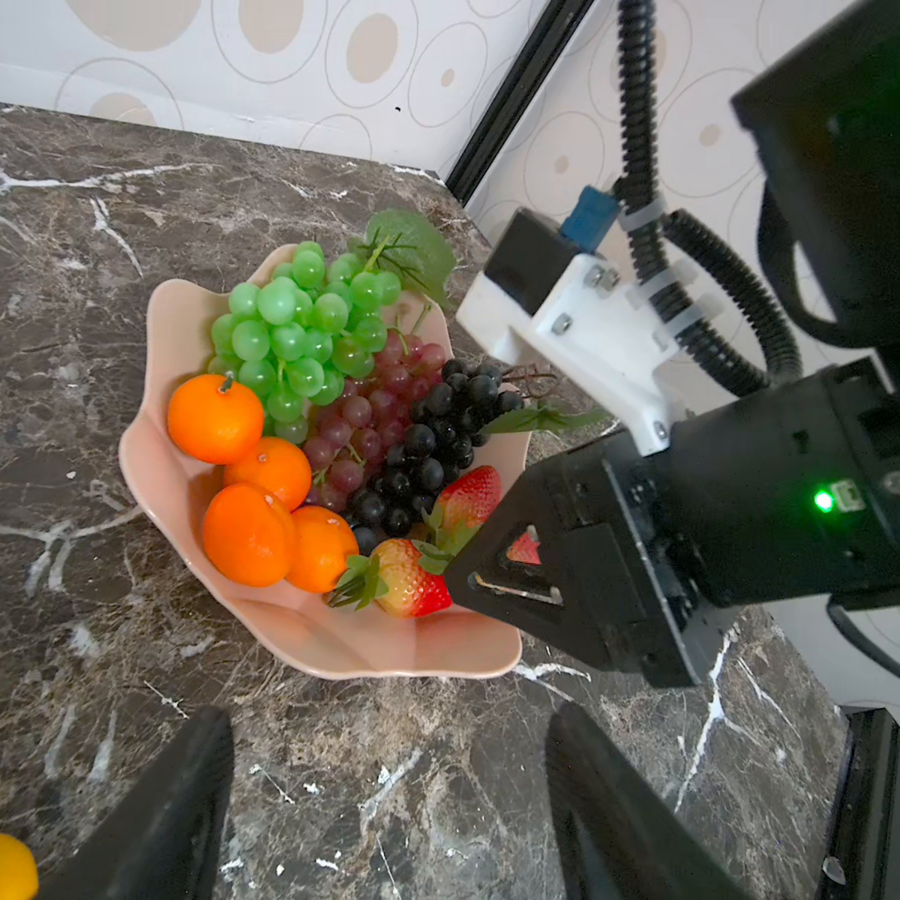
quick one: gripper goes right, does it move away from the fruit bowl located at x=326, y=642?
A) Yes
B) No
A)

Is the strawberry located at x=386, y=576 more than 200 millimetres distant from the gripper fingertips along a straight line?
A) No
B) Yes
A)

